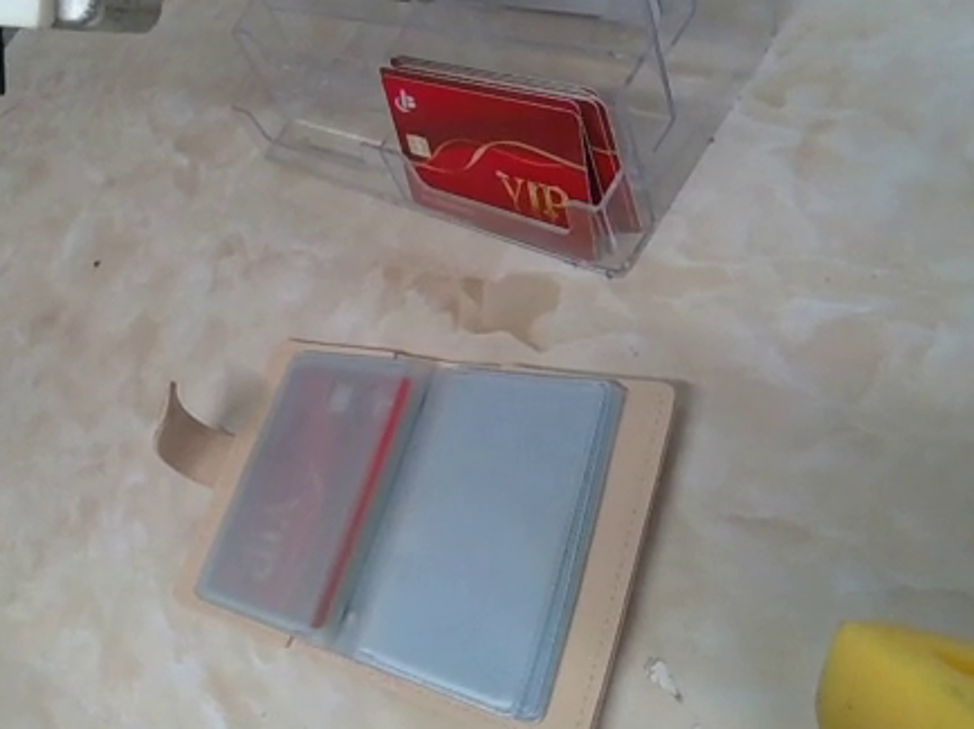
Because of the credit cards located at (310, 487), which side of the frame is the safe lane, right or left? right
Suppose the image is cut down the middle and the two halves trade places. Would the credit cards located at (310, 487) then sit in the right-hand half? yes
